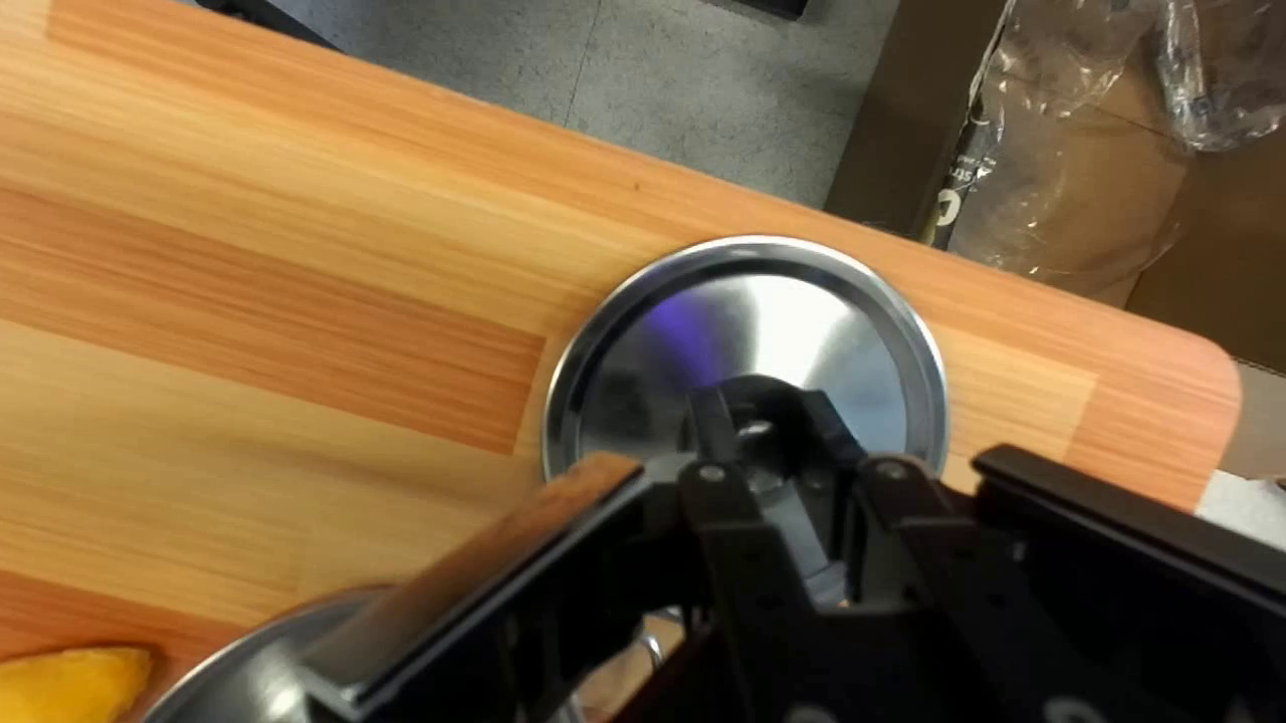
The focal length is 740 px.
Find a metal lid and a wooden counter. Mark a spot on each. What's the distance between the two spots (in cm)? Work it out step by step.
Metal lid: pixel (749, 321), depth ≈ 17.3 cm
Wooden counter: pixel (230, 250), depth ≈ 16.5 cm
Offset across the image ≈ 11.8 cm
Depth offset = 17.3 - 16.5 = 0.8 cm
Straight-line distance = √(offset across the image² + depth offset²) = √(11.8² + 0.8²) = 11.8 cm
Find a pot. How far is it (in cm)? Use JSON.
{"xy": [250, 668], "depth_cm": 16.9}
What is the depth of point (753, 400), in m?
0.161
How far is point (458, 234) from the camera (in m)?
0.167
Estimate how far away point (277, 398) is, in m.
0.172
